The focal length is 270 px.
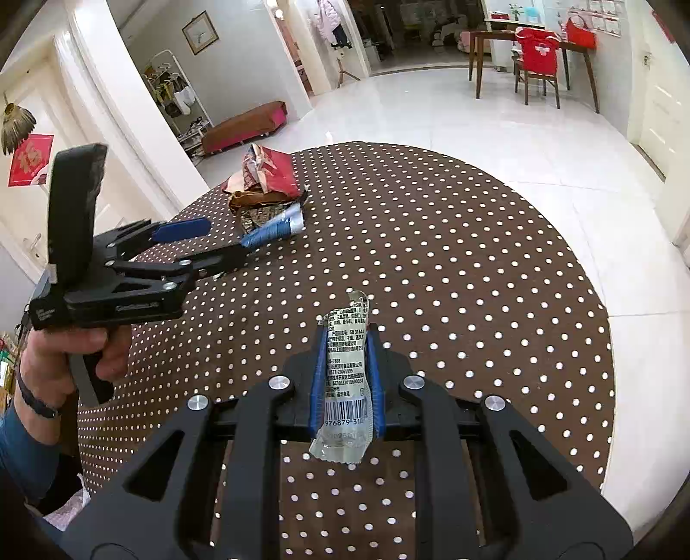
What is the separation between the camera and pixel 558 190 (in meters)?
1.035

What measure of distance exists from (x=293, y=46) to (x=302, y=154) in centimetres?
414.4

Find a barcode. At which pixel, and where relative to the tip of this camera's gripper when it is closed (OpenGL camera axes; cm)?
(346,411), offset (-0.1, -2.0, 3.5)

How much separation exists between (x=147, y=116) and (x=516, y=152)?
240.9cm

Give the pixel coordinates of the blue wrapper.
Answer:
(276, 228)

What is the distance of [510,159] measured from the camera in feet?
4.256

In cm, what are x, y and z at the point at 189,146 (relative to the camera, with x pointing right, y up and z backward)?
(-235.8, 184.5, -321.7)

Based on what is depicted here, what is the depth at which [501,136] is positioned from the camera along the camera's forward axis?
4.841 feet

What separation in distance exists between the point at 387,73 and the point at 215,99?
278.5cm

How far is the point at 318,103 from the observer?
10.485 ft

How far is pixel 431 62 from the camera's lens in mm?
3320

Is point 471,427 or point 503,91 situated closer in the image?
point 471,427

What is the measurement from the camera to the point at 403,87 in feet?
8.946

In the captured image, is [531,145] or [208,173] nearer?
[531,145]

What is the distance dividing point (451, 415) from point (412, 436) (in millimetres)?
14

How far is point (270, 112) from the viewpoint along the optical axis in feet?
8.579

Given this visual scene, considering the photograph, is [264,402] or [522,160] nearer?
[264,402]

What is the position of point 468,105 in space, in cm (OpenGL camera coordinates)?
(112.3, 149.6, -193.2)

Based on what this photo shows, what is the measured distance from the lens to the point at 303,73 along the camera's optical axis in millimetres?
3302
